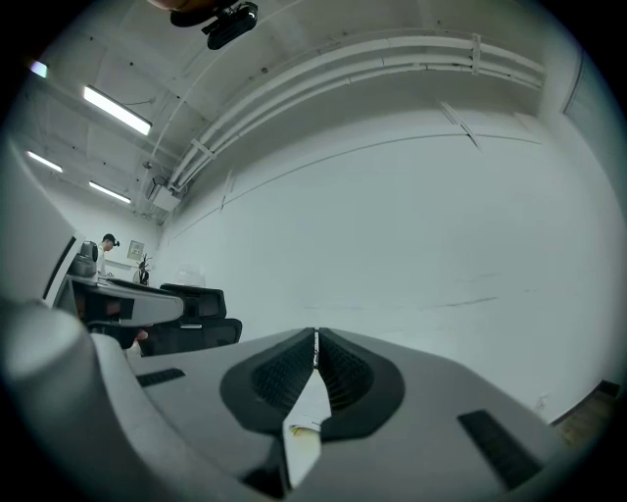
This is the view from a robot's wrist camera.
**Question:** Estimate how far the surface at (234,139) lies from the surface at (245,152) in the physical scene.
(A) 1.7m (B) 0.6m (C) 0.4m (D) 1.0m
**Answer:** B

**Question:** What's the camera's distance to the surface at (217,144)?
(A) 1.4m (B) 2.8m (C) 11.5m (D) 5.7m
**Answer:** A

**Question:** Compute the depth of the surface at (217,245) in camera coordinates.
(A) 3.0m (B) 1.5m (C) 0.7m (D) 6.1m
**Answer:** B

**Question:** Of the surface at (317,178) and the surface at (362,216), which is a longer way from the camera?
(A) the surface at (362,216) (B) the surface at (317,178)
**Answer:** B

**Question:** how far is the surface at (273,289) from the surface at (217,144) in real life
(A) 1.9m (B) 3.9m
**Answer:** A

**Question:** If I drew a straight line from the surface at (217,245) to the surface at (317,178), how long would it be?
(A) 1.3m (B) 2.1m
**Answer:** A

